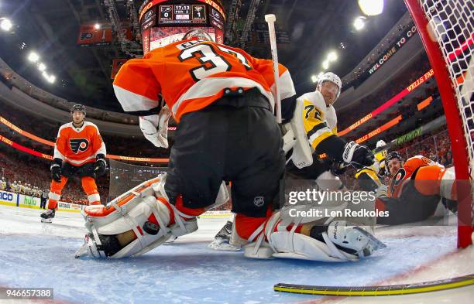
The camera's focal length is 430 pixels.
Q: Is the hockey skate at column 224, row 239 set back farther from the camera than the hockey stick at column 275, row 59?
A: Yep
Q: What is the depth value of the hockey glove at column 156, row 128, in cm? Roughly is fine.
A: 281 centimeters
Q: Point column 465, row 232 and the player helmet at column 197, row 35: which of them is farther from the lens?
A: The player helmet at column 197, row 35
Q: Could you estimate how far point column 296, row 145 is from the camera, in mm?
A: 3140 millimeters
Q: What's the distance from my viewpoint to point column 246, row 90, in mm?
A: 2377 millimeters
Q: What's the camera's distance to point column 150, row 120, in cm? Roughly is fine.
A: 275 centimeters
